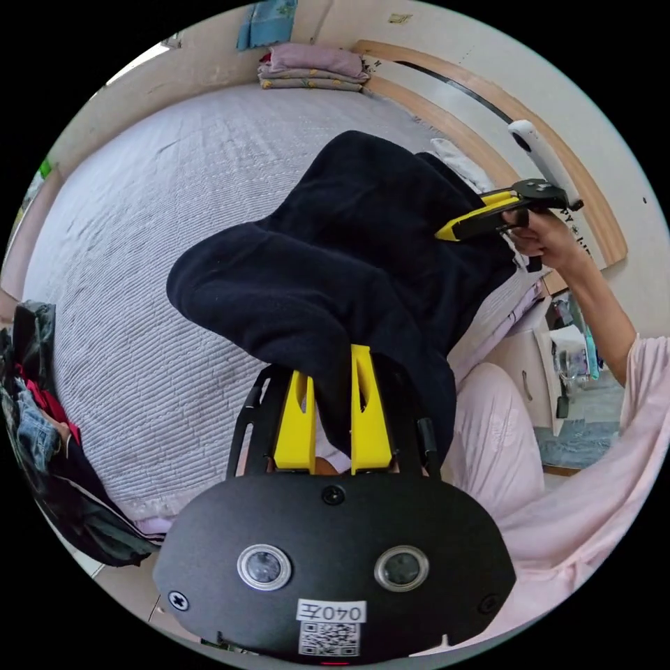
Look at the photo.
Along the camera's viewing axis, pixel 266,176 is 15.9 in out.
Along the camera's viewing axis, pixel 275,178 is 16.0 in out.
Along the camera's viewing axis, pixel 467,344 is 17.2 in out.
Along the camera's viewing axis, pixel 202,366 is 11.2 in out.
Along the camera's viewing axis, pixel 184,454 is 9.8 in out.
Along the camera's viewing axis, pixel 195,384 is 10.9 in out.
